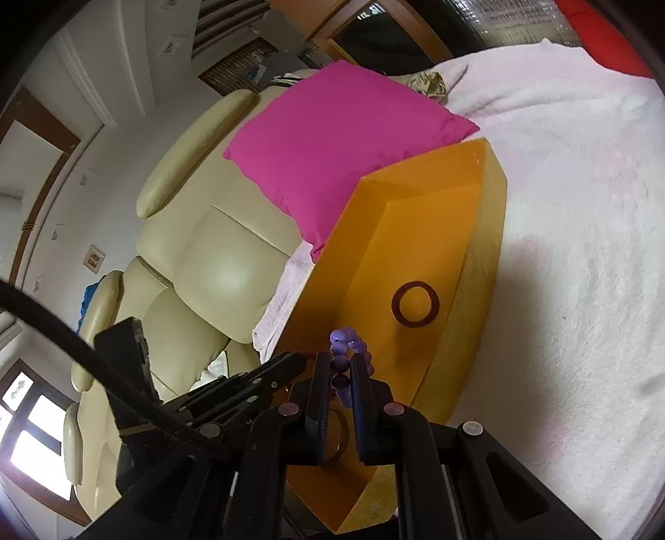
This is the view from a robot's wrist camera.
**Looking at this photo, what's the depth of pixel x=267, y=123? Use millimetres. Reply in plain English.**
About 414 millimeters from the camera.

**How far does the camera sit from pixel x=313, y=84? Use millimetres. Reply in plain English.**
It's about 398 millimeters away.

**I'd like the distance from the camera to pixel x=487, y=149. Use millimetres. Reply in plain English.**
Close to 183 millimeters.

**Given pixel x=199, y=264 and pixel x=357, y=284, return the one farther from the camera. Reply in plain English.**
Pixel x=199, y=264 is more distant.

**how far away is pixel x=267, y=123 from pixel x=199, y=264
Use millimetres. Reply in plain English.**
Around 343 millimeters.

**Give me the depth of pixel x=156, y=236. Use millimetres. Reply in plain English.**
It's roughly 580 millimeters from the lens.

